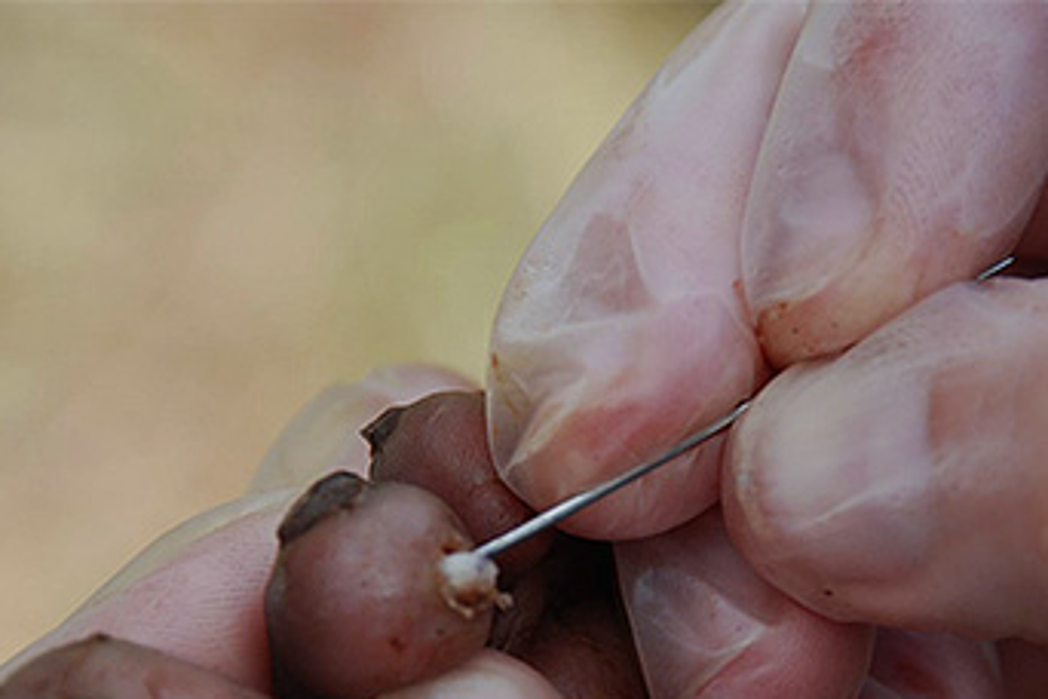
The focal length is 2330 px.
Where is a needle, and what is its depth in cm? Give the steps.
Pixel: (605, 488)
Edges: (476, 556), (746, 409)
Size in the image = sqrt((746 - 476)**2 + (556 - 409)**2) = 307 px
True size ~ 2.2 cm
Depth = focal length * true size / size in the image = 2330 * 2.2 / 307 = 16.7 cm
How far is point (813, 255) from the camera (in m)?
0.170
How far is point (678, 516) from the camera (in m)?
0.175
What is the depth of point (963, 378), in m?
0.161
